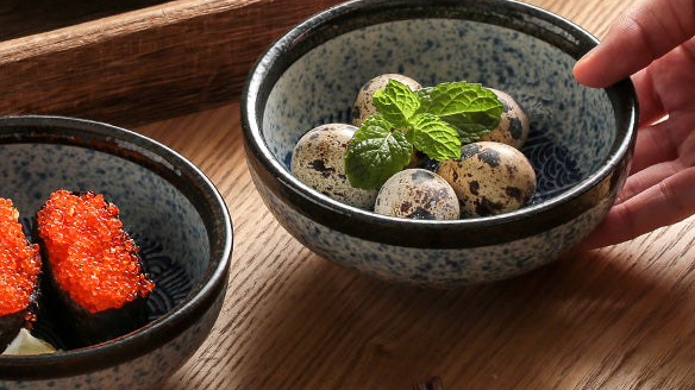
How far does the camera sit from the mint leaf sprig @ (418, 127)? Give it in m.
Approx. 0.690 m

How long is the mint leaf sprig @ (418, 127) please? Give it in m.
Approx. 0.053 m

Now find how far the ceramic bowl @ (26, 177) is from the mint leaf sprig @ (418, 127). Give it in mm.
Approx. 131 mm

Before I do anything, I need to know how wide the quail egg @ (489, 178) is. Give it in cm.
Approx. 2.4 cm

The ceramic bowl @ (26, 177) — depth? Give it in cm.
Approx. 71.0 cm

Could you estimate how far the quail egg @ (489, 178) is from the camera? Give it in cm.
Approx. 68.2 cm

